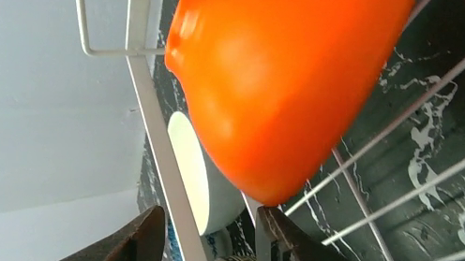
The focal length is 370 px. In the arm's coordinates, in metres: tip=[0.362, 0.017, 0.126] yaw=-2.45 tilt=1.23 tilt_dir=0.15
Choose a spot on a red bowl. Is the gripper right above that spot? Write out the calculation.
Red bowl: at (296, 64)
Going straight down, the gripper lands at: (411, 173)
Gap right in the picture ≈ 0.033 m (measured parallel to the ground, though from here the point appears left of the landing spot)
Gap up in the picture ≈ 0.060 m
Picture right, in the arm's axes = (cos(yaw), sin(yaw)) = (cos(-2.45), sin(-2.45)) = (-0.770, -0.638)
Picture up, in the arm's axes = (-sin(yaw), cos(yaw)) = (0.638, -0.770)
Move = gap right × picture right + gap up × picture up = 0.033 × (-0.770, -0.638) + 0.060 × (0.638, -0.770) = (0.013, -0.067) m
New position = tip + move = (0.362, 0.017) + (0.013, -0.067) = (0.375, -0.050) m
Distance to move = √(0.013² + (-0.067)²) = 0.068 m
Lined up (within 0.02 m)? 0.068 ≥ 0.02, so no
